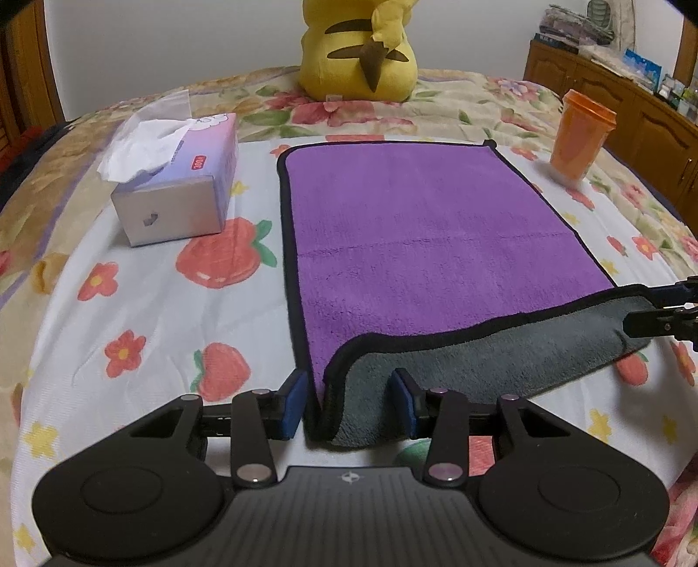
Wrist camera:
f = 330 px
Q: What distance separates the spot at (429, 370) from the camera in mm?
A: The depth is 160 mm.
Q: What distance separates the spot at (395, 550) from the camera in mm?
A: The depth is 40 mm.
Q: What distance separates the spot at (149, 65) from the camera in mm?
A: The depth is 972 mm.
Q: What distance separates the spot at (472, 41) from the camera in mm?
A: The depth is 1204 mm.
